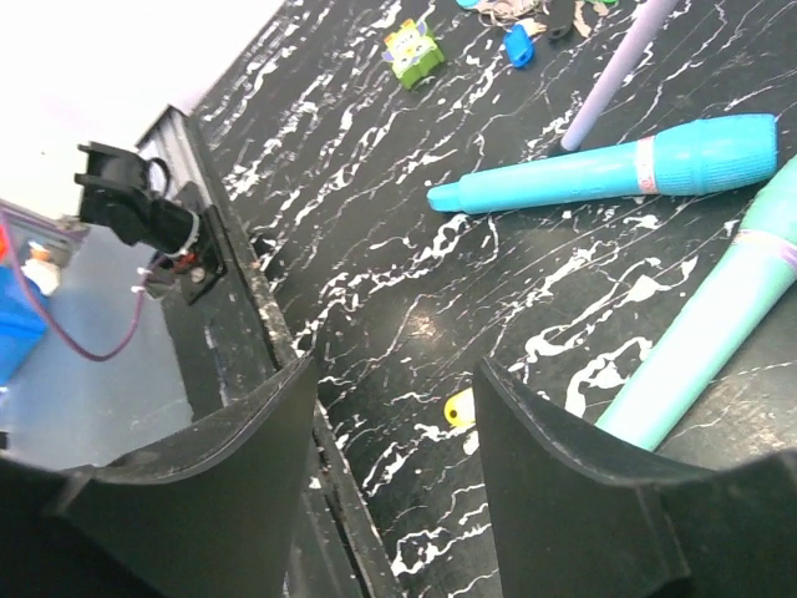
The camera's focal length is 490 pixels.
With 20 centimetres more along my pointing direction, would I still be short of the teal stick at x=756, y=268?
no
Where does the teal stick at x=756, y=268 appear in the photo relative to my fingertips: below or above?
above
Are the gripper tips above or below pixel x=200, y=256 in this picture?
below
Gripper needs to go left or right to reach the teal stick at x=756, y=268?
right
